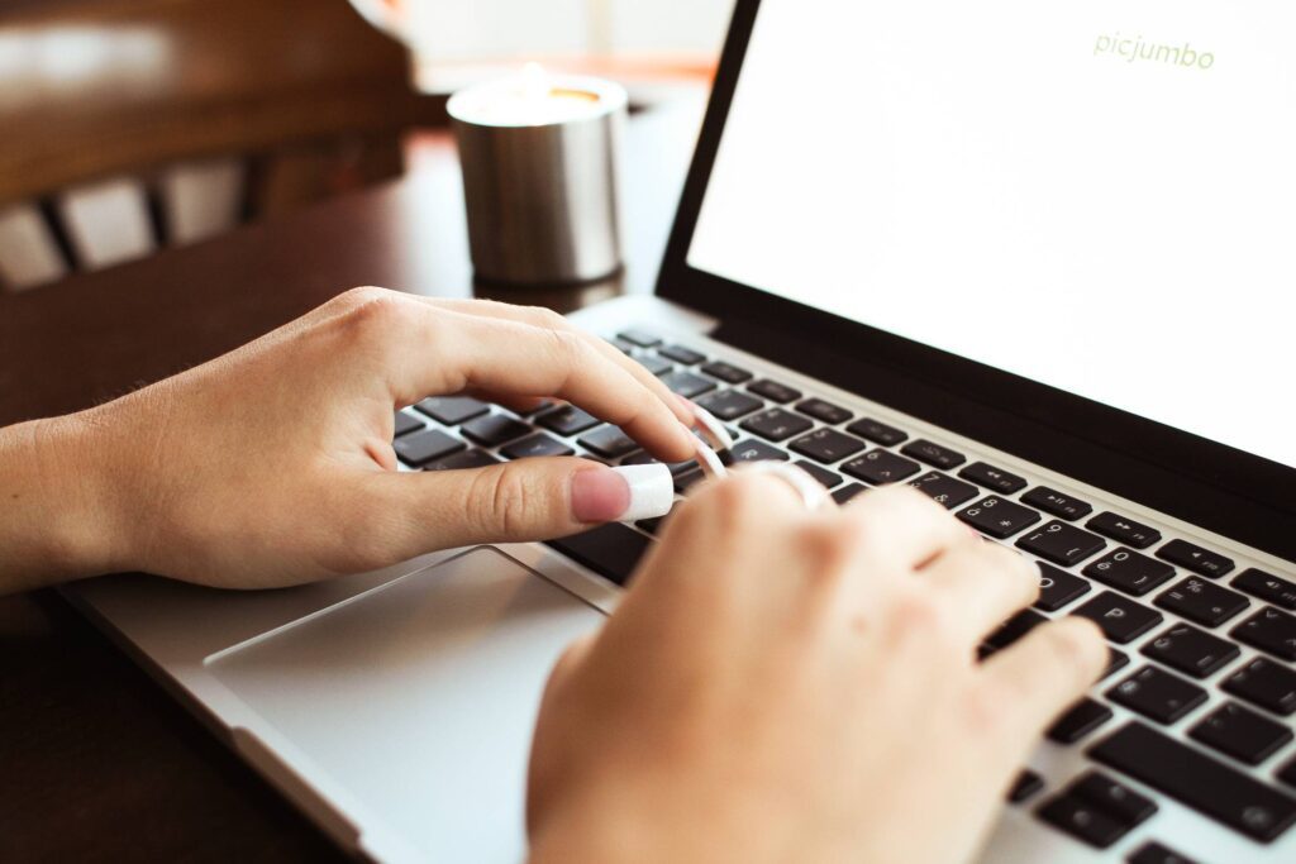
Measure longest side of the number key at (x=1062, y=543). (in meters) 0.019
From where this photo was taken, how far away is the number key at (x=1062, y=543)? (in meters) 0.393
